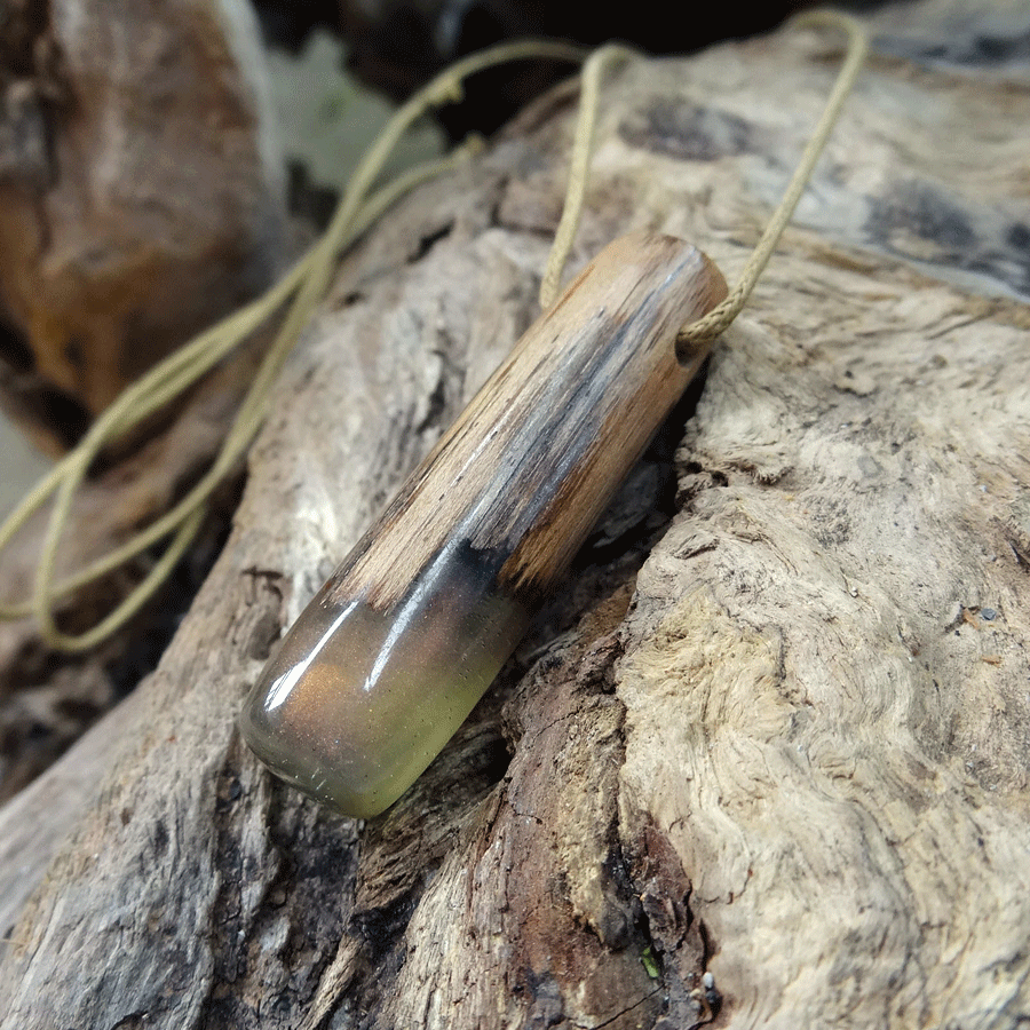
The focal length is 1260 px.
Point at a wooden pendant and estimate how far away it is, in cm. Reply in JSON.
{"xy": [478, 531], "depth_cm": 9.4}
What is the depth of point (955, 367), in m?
0.109
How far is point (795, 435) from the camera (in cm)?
10.5
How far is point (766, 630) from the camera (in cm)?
8.9
